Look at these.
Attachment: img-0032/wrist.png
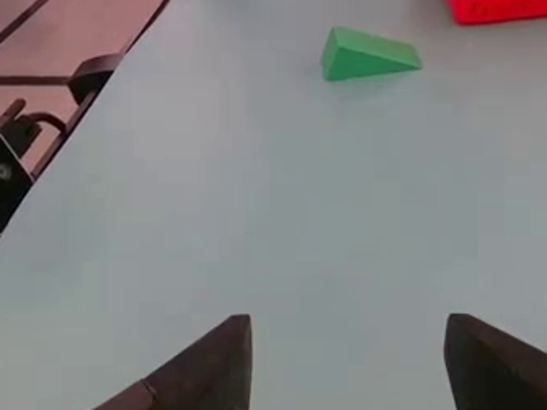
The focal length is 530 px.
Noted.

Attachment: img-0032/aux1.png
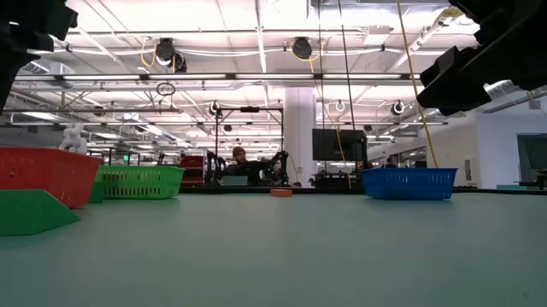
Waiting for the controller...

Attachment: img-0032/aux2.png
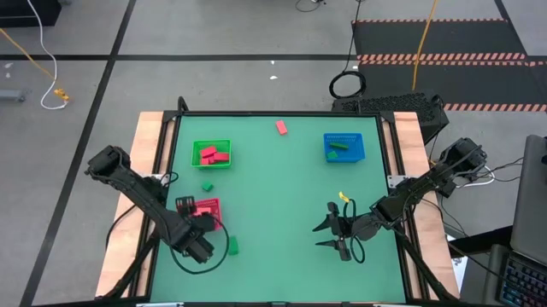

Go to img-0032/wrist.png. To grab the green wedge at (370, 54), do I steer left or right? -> Right
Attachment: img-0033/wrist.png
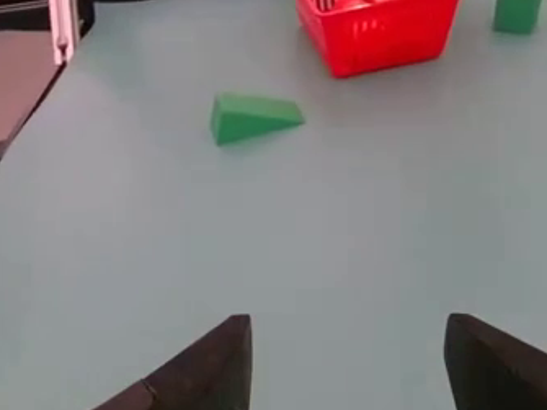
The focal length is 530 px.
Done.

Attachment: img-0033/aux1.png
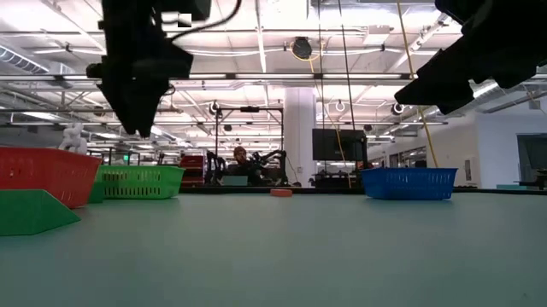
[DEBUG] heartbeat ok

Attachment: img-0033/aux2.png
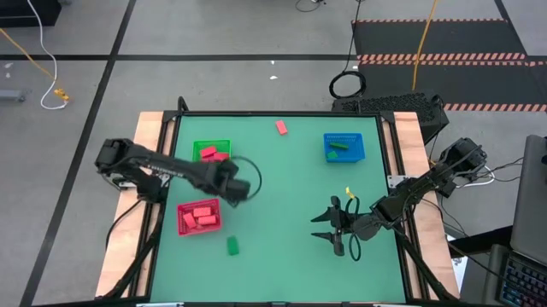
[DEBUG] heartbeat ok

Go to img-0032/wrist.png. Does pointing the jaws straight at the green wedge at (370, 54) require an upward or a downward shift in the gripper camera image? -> Up
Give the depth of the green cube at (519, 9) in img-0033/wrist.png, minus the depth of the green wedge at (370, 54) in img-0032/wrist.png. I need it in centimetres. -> 8 centimeters
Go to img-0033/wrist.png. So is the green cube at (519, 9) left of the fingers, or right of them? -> Right
